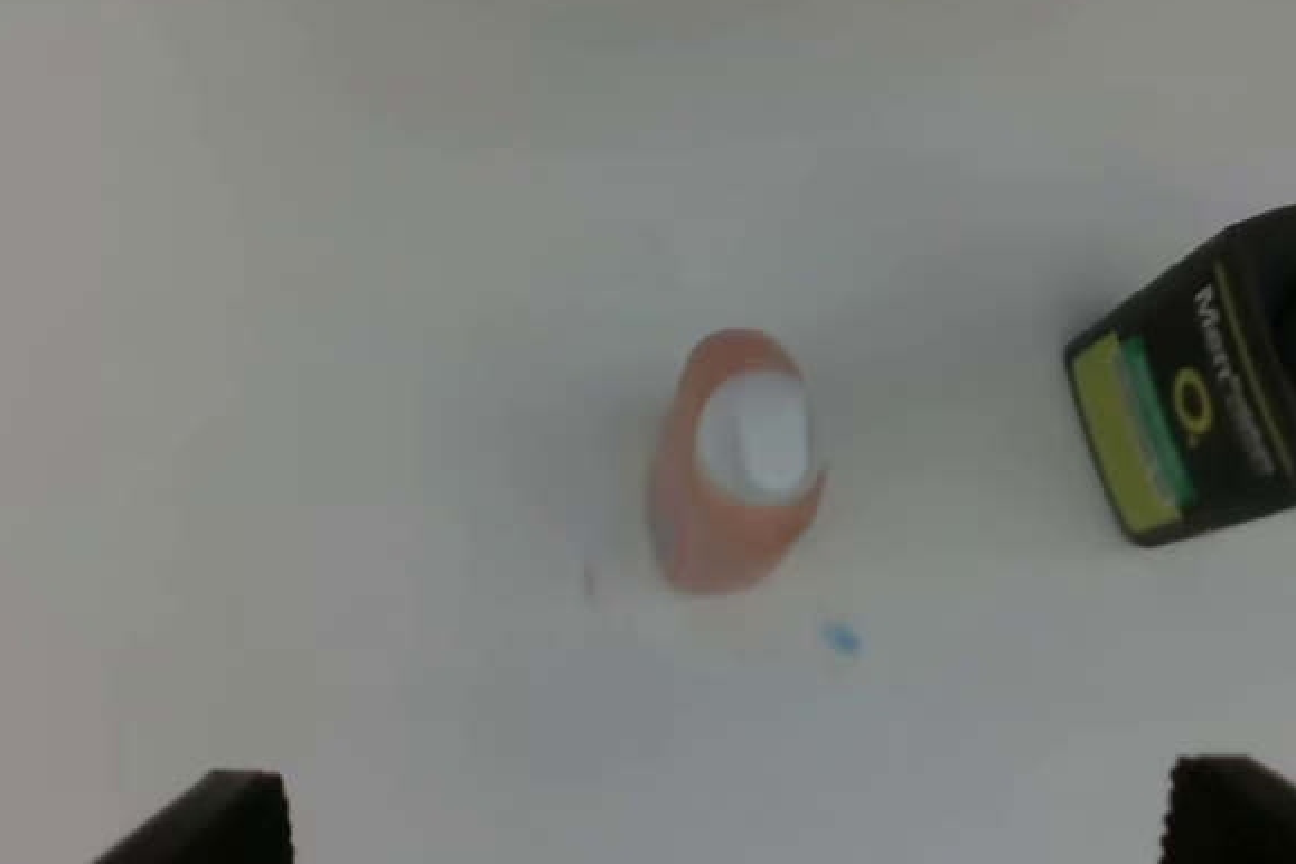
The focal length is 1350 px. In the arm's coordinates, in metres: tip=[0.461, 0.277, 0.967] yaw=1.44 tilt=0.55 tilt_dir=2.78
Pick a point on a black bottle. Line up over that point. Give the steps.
Black bottle: at (1234, 386)
Where the gripper would land: (570, 705)
Error right in the picture ≈ 0.148 m
Error up in the picture ≈ 0.074 m
Picture right, in the arm's axes = (cos(yaw), sin(yaw)) = (cos(1.44), sin(1.44)) = (0.130, 0.991)
Picture up, in the arm's axes = (-sin(yaw), cos(yaw)) = (-0.991, 0.130)
Move = error right · picture right + error up · picture up = 0.148 · (0.130, 0.991) + 0.074 · (-0.991, 0.130) = (-0.054, 0.156) m
Target = tip + move = (0.461, 0.277) + (-0.054, 0.156) = (0.407, 0.433) m
Length of the move = √((-0.054)² + 0.156²) = 0.165 m
Already lined up (within 0.02 m)? 0.165 ≥ 0.02, so no
